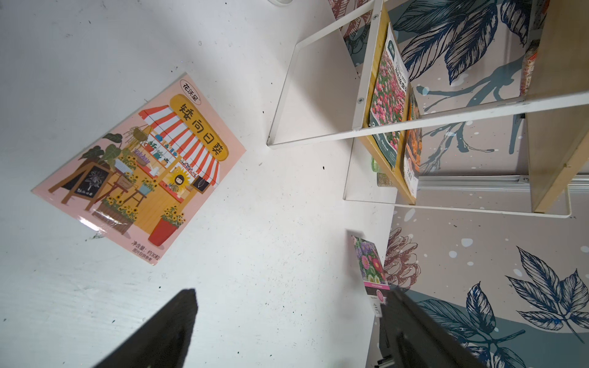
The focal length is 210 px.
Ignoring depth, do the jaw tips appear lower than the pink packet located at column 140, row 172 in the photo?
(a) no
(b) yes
b
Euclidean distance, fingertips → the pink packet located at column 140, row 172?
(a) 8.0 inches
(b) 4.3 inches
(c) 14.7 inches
a
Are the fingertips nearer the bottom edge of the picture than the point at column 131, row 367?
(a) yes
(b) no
b
